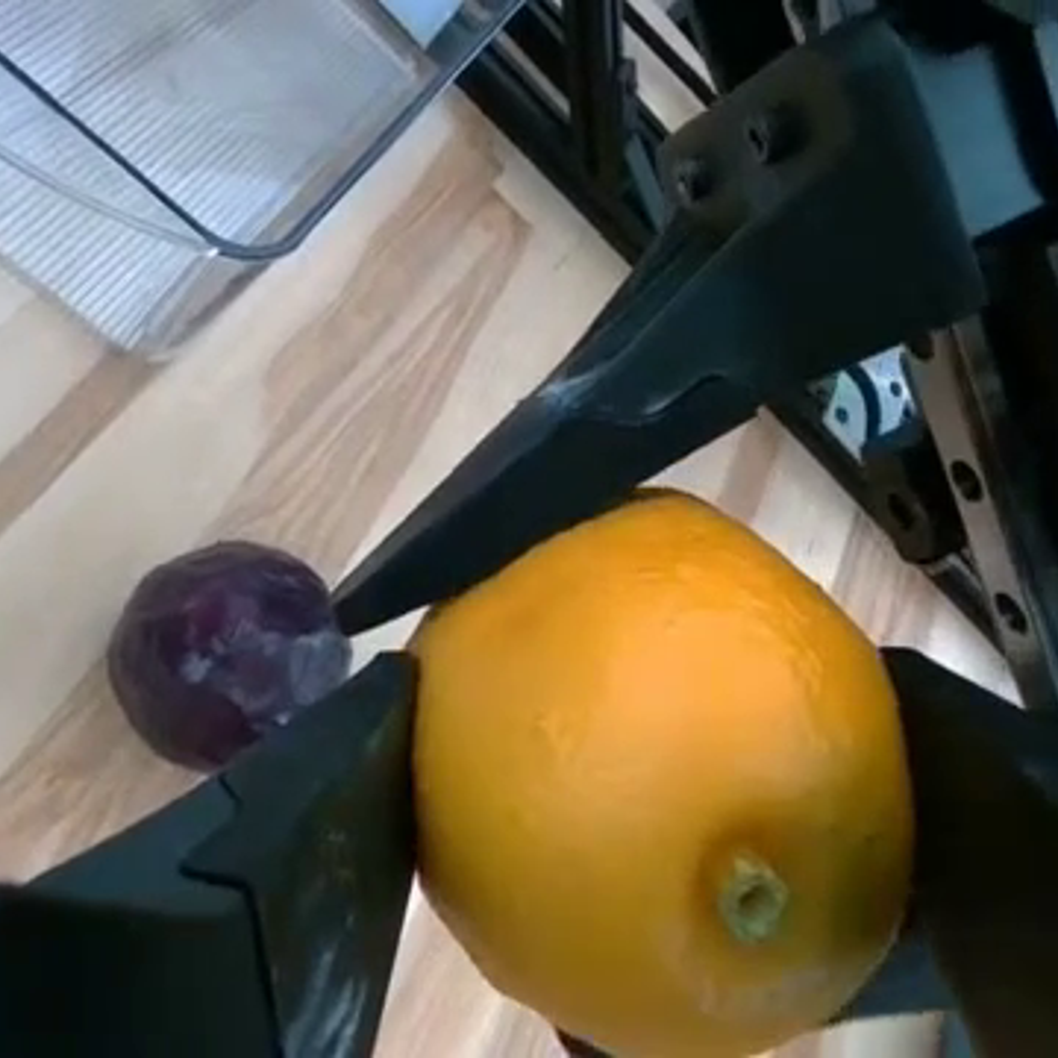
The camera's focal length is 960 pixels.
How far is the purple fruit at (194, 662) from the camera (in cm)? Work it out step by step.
True size ≈ 6.4 cm
Edges: (125, 711), (318, 577)
Size in the image = sqrt((318 - 125)^2 + (711 - 577)^2) = 235 px
Depth = focal length * true size / size in the image = 960 * 6.4 / 235 = 26.1 cm
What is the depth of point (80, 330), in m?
0.309
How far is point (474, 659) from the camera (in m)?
0.094
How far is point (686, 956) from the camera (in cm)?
8.4
